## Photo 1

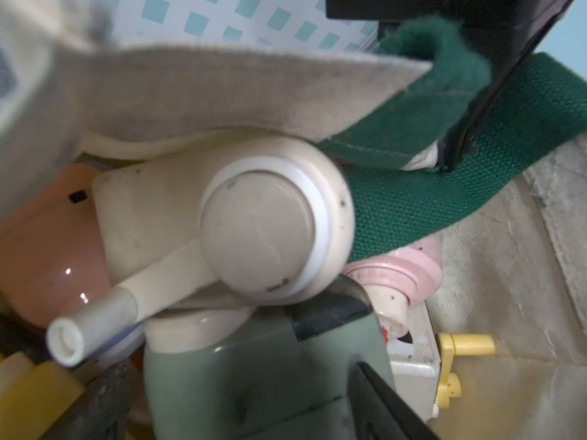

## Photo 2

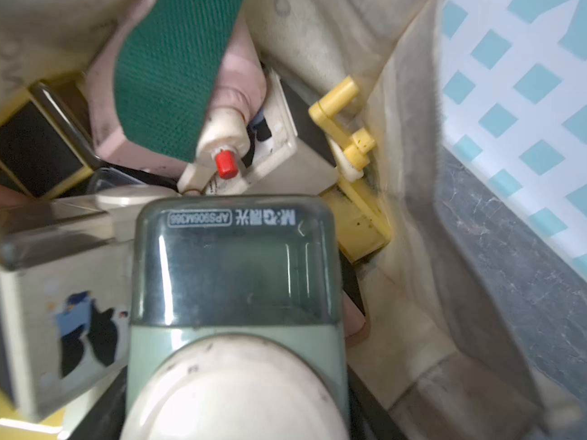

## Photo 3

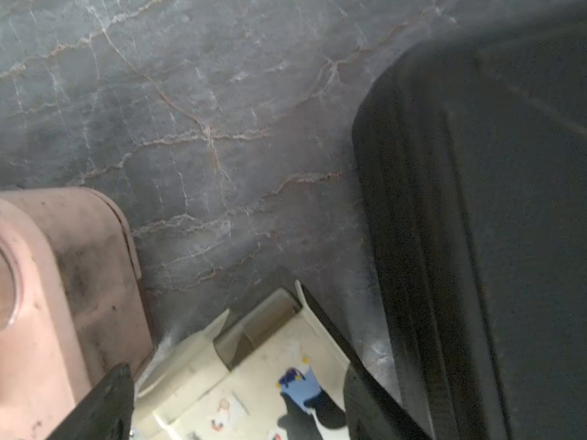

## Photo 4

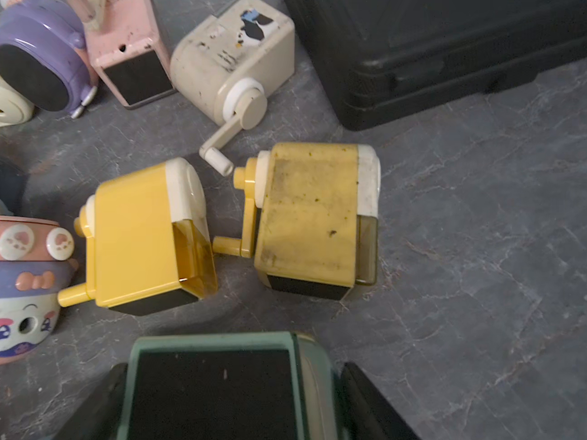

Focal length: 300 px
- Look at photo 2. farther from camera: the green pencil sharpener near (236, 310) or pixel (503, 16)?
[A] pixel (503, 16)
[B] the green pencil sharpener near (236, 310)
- A
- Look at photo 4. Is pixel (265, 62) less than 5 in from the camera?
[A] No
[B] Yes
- A
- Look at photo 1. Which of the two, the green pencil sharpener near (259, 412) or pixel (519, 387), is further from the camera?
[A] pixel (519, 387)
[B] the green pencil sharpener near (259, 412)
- A
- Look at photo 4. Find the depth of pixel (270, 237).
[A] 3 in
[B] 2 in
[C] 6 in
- C
